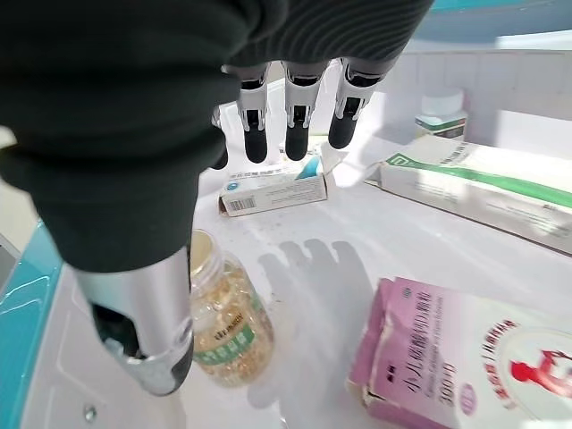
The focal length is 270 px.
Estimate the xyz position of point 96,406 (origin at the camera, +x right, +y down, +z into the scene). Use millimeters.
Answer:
(-76, 77, 112)

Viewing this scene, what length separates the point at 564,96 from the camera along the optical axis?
212 millimetres

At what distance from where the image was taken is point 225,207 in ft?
1.074

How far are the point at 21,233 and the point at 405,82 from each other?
0.770 meters

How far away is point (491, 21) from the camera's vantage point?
0.698 feet

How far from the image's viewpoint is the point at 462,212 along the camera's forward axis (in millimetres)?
251

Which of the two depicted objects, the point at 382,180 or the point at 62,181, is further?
the point at 382,180

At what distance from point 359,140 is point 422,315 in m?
0.297

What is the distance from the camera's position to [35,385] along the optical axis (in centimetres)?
9.1

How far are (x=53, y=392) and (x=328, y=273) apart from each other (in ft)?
0.615

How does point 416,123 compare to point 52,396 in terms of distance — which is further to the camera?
point 416,123

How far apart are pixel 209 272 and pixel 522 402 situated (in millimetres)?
151

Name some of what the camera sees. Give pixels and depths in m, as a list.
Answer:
- pink medicine packet (465,358): 0.136 m
- jar (224,323): 0.150 m

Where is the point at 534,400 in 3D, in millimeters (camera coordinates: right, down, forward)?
(107, 78, 116)

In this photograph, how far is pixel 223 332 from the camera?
15.1 centimetres

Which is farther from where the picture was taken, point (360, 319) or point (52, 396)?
point (360, 319)

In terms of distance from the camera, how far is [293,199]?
1.047 ft

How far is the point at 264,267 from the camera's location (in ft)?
0.856
